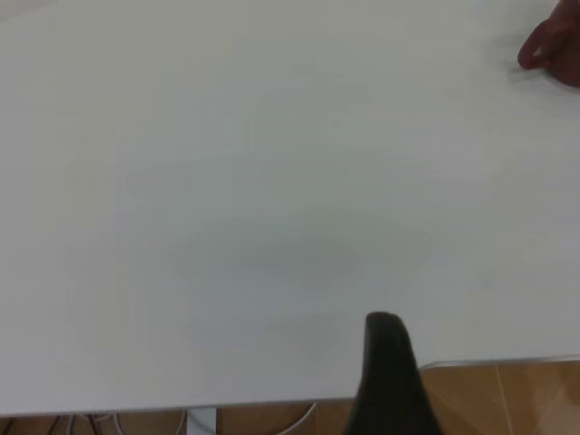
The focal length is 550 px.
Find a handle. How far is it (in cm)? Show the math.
Location: (553, 29)
Opposite edges: (526, 69), (560, 20)
Apparent size = sqrt((560 - 526)**2 + (69 - 20)**2) = 60 px
Real size ~ 5.5 cm
Depth = focal length * real size / apparent size = 550 * 5.5 / 60 = 50.4 cm
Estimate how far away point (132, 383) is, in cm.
43.3
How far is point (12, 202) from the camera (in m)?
0.509
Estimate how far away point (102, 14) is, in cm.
61.1
